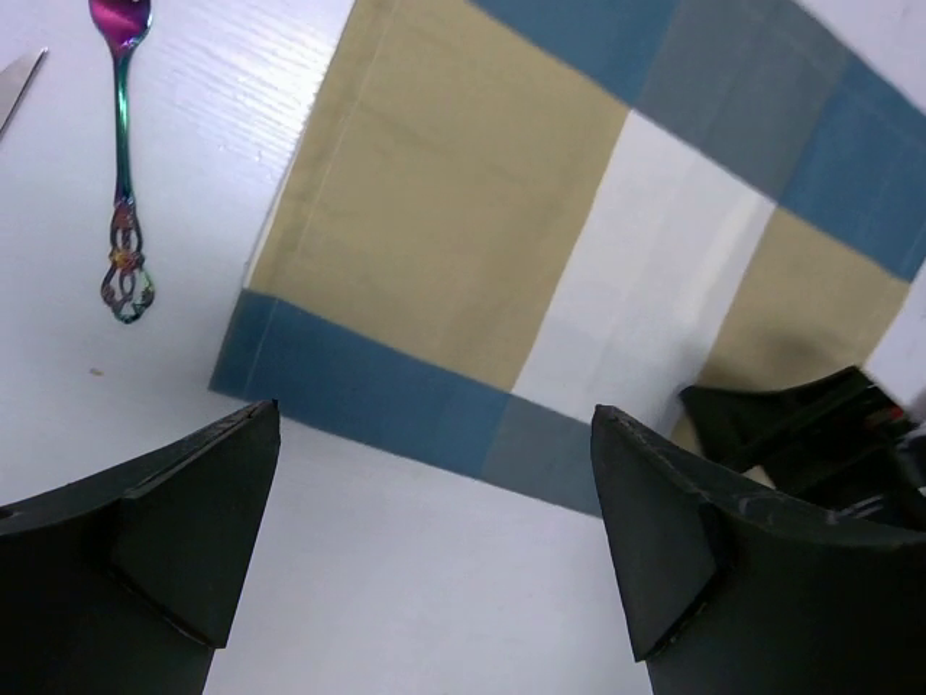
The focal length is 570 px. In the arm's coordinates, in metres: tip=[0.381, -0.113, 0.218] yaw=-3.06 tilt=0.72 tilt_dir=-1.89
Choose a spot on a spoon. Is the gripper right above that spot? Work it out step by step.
Spoon: at (120, 297)
Where the gripper would land: (336, 307)
Error right in the image: about -0.115 m
Error up in the image: about 0.010 m
Image right, in the arm's axes = (cos(yaw), sin(yaw)) = (cos(-3.06), sin(-3.06)) = (-0.997, -0.082)
Image up, in the arm's axes = (-sin(yaw), cos(yaw)) = (0.082, -0.997)
Move = error right * image right + error up * image up = -0.115 * (-0.997, -0.082) + 0.010 * (0.082, -0.997) = (0.115, -0.001) m
New position = tip + move = (0.381, -0.113) + (0.115, -0.001) = (0.496, -0.114) m
Distance to move = sqrt(0.115^2 + (-0.001)^2) = 0.115 m
Lined up (within 0.02 m)? 0.115 >= 0.02, so no
